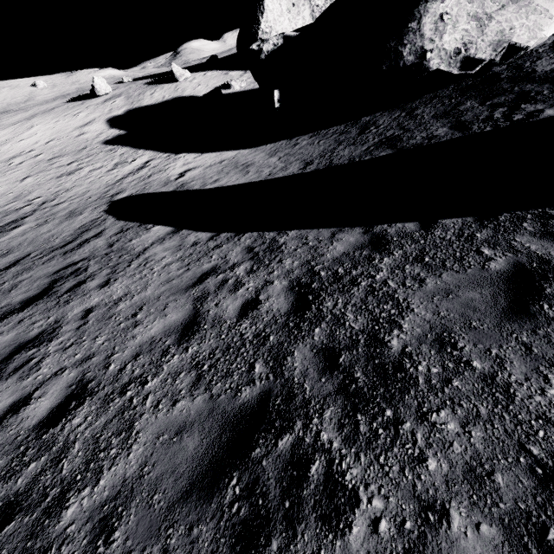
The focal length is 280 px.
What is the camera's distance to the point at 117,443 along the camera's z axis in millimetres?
3490

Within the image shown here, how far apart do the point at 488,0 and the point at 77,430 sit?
1973 centimetres

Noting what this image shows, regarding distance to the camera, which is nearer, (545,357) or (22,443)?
(545,357)

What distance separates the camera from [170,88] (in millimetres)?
29844

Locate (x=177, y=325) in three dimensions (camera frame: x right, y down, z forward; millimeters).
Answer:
(-1886, 930, 5270)

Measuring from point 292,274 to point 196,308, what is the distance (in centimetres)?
207

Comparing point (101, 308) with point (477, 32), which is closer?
point (101, 308)

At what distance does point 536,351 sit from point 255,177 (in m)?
11.7

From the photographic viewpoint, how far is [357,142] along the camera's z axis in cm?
1218

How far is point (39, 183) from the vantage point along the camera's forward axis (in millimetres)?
18531

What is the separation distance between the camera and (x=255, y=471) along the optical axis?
2.79 metres

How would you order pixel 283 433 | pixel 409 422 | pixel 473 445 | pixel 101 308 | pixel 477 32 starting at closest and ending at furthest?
pixel 473 445
pixel 409 422
pixel 283 433
pixel 101 308
pixel 477 32

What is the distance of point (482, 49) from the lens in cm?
1175

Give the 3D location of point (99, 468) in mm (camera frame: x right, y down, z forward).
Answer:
(-2087, 2260, 3266)

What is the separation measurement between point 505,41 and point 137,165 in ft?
67.3

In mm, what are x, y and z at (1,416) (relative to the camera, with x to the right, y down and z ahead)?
(-4393, 2228, 4414)

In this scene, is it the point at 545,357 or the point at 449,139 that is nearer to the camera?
the point at 545,357

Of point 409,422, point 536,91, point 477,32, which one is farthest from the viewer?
point 477,32

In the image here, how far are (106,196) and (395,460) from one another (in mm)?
17525

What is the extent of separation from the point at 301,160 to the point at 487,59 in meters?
8.74

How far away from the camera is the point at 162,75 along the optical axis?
1372 inches

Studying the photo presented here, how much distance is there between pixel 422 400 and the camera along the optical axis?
9.49ft

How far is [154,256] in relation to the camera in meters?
8.37
